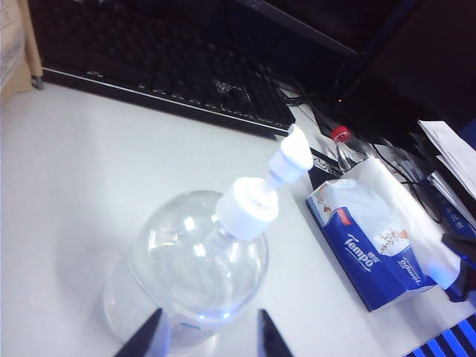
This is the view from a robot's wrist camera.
Is it a move to the right to line the TCP up with the bottle at (195,263)? Answer yes or no.
No.
the depth at the bottle at (195,263), in centimetres?
18.4
